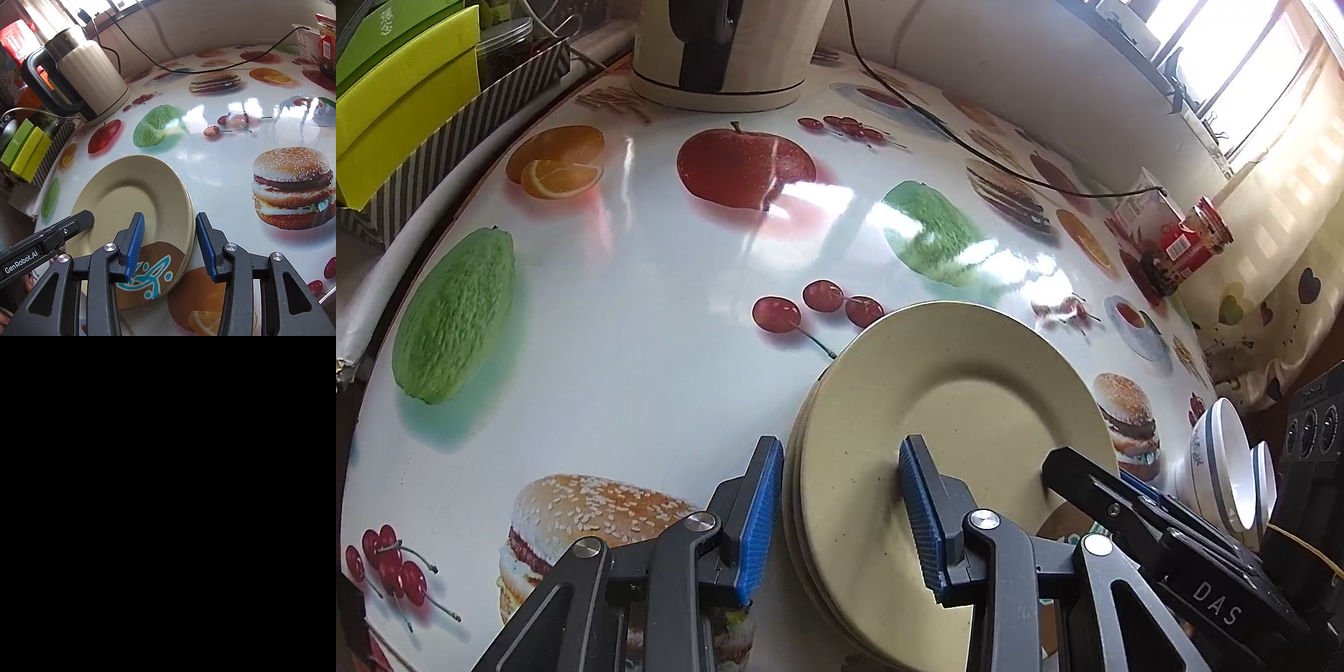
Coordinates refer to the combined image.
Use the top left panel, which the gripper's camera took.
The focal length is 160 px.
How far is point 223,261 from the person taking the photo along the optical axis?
2.67 inches

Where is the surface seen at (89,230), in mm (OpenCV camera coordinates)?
(-86, 67, 149)

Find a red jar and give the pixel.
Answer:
[331,51]

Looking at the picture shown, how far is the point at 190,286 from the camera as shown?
0.336ft

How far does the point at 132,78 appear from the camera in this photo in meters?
0.44

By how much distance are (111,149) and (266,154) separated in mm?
222

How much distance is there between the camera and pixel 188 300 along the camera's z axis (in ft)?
0.31

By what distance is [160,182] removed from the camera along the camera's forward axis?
5.14 inches

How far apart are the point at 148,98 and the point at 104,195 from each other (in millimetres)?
220

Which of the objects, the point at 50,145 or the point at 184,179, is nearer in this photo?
the point at 184,179

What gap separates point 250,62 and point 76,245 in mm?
426

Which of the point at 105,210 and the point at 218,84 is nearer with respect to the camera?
the point at 105,210

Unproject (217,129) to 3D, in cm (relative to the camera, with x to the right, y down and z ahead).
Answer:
(5.9, -4.6, 18.0)

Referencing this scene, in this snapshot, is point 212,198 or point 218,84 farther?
point 218,84

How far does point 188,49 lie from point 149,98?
0.802 ft

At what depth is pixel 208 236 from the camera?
0.09 metres

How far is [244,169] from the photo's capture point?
0.457ft

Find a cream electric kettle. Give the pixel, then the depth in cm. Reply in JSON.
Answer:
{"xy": [86, 80], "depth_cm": 25.6}

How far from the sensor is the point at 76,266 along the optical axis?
0.06 meters
